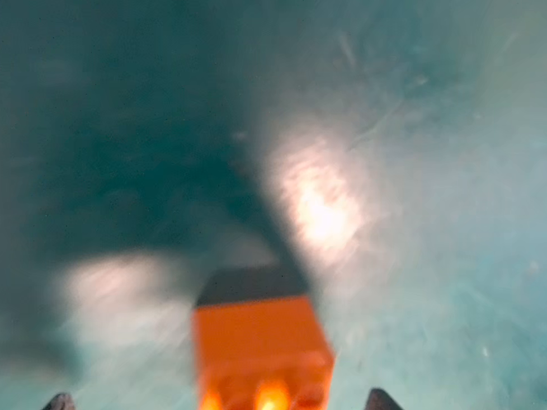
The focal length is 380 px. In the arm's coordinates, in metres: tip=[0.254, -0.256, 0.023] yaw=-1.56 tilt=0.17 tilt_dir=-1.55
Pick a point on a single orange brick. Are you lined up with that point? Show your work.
Single orange brick: at (262, 380)
Spot straight below the gripper: (219, 388)
Gap right in the image: about 0.008 m
Gap up in the image: about 0.010 m
Image right, in the arm's axes = (cos(yaw), sin(yaw)) = (cos(-1.56), sin(-1.56)) = (0.011, -1.000)
Image up, in the arm's axes = (-sin(yaw), cos(yaw)) = (1.000, 0.011)
Move = gap right * image right + gap up * image up = 0.008 * (0.011, -1.000) + 0.010 * (1.000, 0.011) = (0.010, -0.008) m
Goal = tip + move = (0.254, -0.256) + (0.010, -0.008) = (0.264, -0.264) m
Distance to move = sqrt(0.010^2 + (-0.008)^2) = 0.013 m
Lined up (within 0.02 m)? 0.013 < 0.02, so yes
